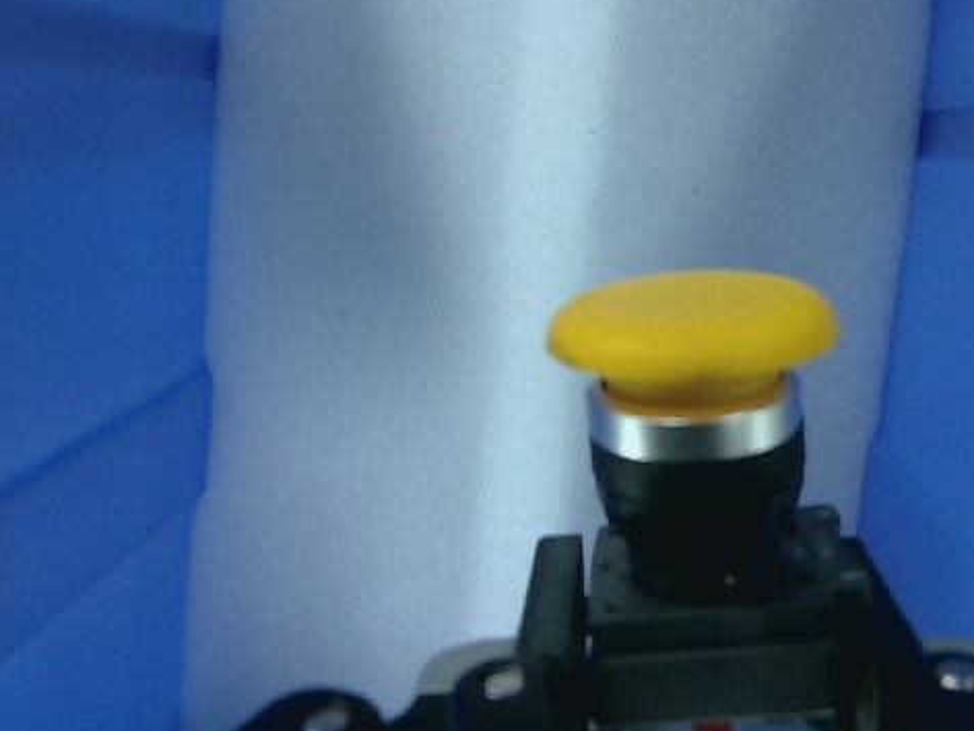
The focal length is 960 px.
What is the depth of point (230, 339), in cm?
24.5
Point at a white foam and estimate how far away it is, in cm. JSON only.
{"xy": [527, 75], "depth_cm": 24.0}
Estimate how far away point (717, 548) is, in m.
0.130
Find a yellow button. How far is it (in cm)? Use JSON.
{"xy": [682, 337], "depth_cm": 13.2}
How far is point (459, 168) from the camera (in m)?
0.242
